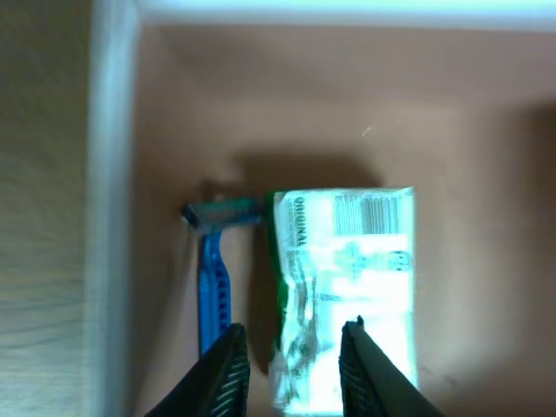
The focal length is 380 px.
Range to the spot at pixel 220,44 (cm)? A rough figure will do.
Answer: 17
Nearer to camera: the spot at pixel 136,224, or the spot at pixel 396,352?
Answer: spot at pixel 396,352
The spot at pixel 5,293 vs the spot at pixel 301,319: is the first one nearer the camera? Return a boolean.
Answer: false
